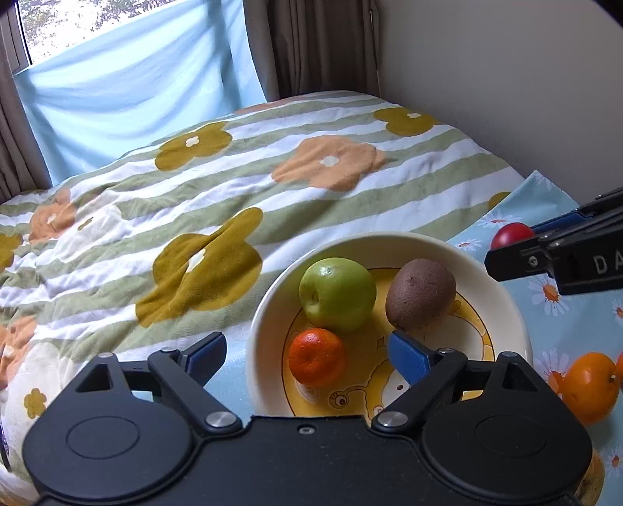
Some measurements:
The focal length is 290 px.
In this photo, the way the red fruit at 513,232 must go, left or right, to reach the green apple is left.
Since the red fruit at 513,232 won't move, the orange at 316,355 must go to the right in the image to meet it.
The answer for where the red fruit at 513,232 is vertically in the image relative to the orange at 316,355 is up.
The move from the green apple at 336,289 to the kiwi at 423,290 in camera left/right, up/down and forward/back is 0.061 meters to the right, 0.002 meters down and 0.003 meters forward.
